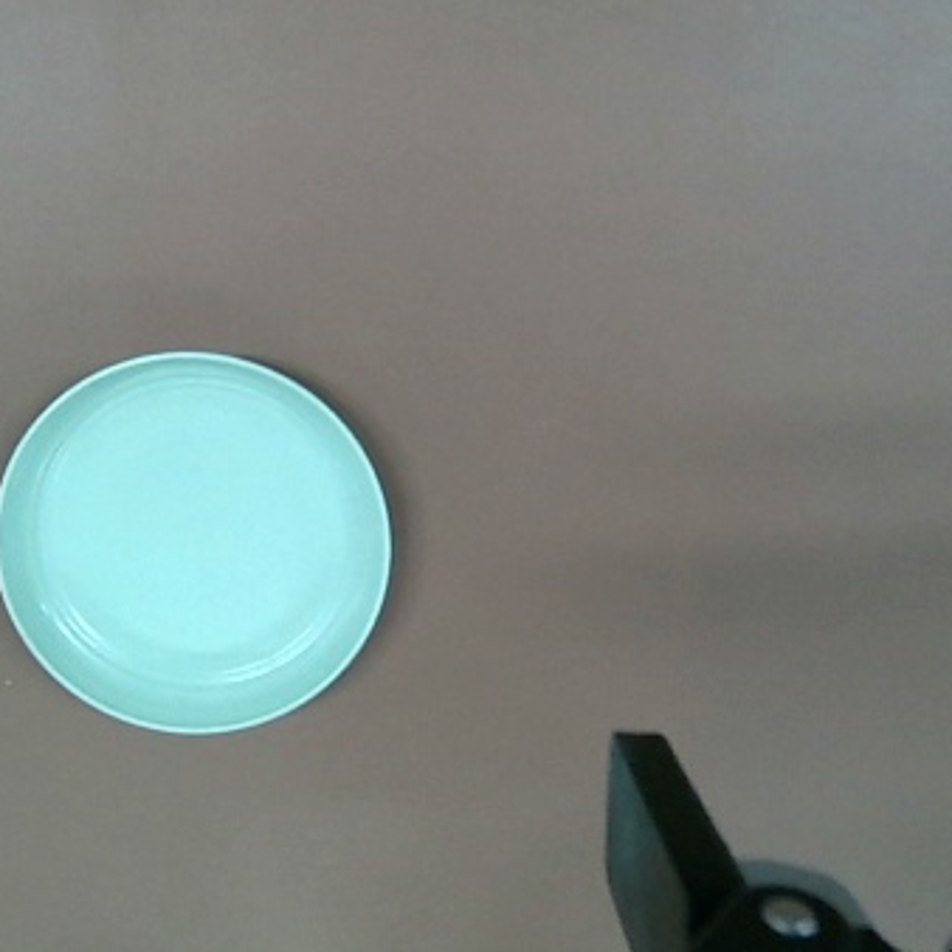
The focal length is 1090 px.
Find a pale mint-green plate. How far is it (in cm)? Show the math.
Position in the image: (190, 511)
Endpoints: (192, 353), (192, 730)
Size in pixels = 730 - 353 = 377 px
True size: about 19.7 cm
Depth = focal length * true size / size in pixels = 1090 * 19.7 / 377 = 57.0 cm
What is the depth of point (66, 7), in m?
0.530
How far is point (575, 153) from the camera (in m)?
0.539
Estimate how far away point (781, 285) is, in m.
0.547
